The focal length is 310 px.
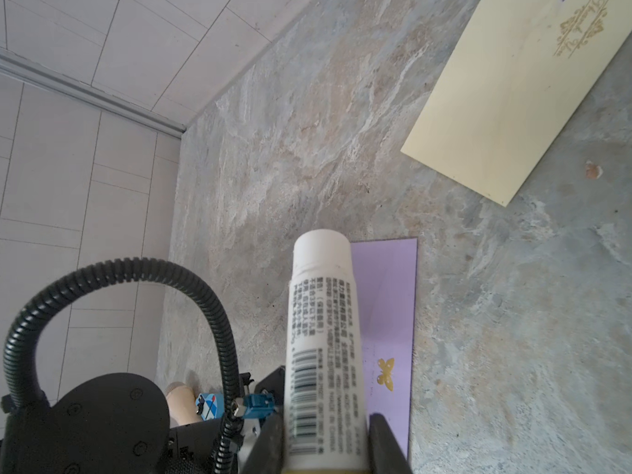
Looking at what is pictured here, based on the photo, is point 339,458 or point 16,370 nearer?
point 339,458

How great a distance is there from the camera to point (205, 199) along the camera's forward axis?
2.074ft

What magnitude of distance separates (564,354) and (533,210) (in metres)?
0.088

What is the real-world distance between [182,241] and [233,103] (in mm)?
294

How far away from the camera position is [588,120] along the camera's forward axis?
0.199m

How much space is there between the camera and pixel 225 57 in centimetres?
61.3

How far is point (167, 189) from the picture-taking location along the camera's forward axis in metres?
0.830

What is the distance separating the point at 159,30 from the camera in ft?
1.857

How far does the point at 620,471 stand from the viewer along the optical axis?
15.9cm

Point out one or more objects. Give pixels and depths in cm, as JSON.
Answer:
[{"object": "glue stick", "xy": [323, 341], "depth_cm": 8.8}]

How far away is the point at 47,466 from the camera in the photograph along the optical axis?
128 mm

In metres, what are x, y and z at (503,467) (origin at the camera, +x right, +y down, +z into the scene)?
(0.125, 0.143, 0.196)

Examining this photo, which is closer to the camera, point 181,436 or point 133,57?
point 181,436

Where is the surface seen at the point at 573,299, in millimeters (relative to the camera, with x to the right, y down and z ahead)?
(158, 36, 187)

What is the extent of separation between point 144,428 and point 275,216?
0.311 metres

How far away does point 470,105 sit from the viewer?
0.254 metres

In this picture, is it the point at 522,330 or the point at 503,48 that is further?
the point at 503,48

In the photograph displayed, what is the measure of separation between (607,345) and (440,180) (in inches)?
5.93
